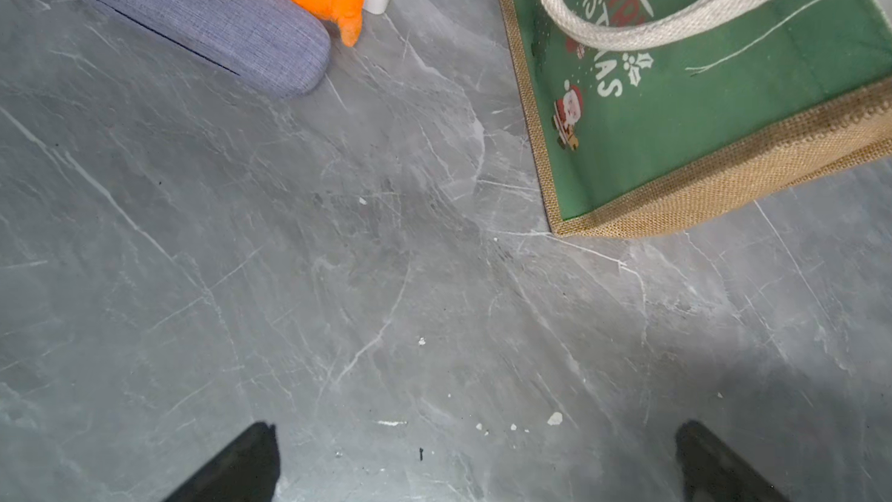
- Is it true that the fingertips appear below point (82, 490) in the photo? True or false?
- false
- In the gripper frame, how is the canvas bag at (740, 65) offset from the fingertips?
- 0.124m to the right, 0.059m up, 0.142m forward
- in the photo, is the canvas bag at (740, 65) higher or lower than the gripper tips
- higher
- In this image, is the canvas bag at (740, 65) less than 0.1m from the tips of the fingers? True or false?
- false
